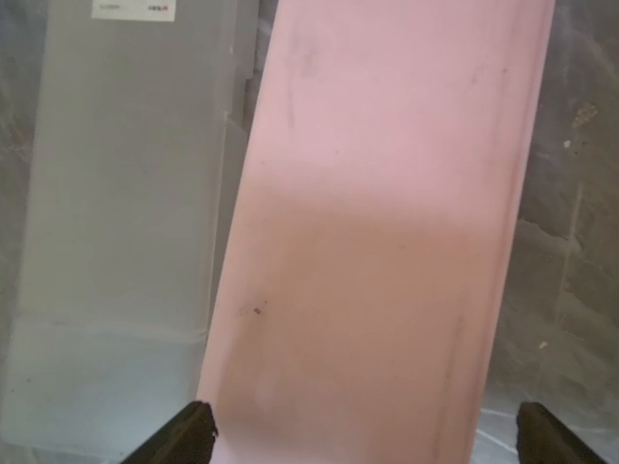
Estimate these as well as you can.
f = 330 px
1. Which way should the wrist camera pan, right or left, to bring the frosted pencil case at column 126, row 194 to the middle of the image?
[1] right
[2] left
2
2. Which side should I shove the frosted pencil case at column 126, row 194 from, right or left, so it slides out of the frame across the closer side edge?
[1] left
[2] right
2
